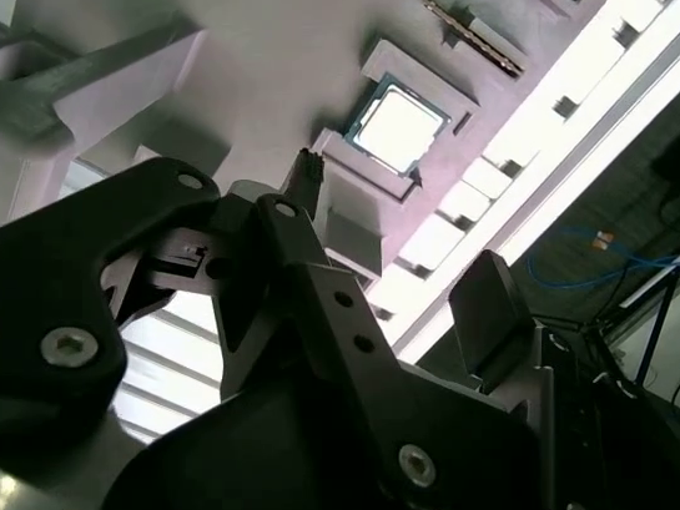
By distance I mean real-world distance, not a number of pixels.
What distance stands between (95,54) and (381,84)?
0.385 ft

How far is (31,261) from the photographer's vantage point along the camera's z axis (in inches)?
2.94

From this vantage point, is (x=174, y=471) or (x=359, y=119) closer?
(x=174, y=471)

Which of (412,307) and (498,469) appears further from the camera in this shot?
(412,307)

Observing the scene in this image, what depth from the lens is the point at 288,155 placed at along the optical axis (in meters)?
0.256

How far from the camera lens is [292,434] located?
0.070 metres

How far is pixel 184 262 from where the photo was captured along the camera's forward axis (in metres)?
0.105

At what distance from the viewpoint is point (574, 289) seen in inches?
51.80

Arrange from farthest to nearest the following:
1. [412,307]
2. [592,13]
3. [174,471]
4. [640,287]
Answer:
[640,287]
[412,307]
[592,13]
[174,471]

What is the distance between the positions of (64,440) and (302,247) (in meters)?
0.056

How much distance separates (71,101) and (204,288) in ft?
0.218

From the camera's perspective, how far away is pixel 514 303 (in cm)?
13.1

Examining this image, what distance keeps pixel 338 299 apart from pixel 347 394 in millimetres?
23

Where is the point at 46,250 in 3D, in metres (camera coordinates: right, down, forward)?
(-0.045, -0.001, 0.078)

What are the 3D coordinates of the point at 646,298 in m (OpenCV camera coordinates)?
(0.750, 0.107, 1.168)

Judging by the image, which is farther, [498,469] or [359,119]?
[359,119]

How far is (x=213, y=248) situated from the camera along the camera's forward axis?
4.21 inches

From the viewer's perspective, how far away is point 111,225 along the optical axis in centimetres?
8.8

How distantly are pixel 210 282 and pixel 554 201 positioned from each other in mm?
220

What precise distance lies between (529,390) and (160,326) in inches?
11.09

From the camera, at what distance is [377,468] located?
64mm

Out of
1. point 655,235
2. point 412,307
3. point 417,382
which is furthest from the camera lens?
point 655,235

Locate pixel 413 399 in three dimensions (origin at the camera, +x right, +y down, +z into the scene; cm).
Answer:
(1.2, 2.3, 7.7)
